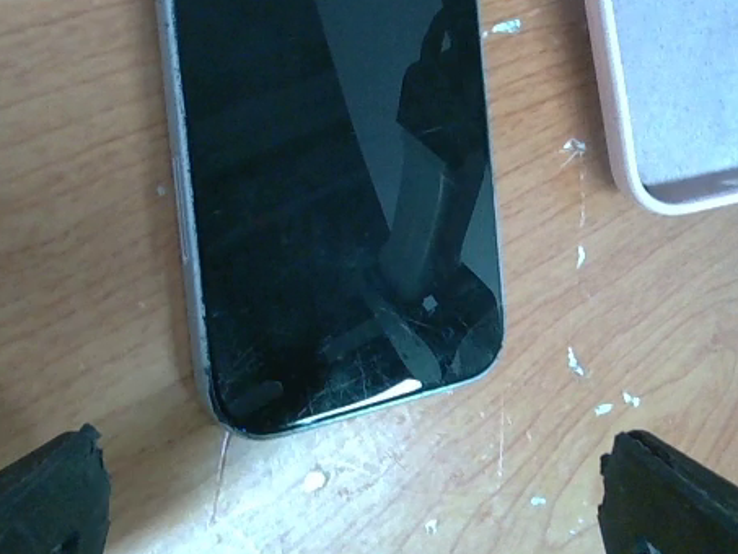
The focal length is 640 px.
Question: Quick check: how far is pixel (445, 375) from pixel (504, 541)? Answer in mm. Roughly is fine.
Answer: 51 mm.

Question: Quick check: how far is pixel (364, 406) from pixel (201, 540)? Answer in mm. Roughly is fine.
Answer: 38 mm.

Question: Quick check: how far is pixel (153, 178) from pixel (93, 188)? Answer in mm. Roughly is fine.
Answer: 10 mm.

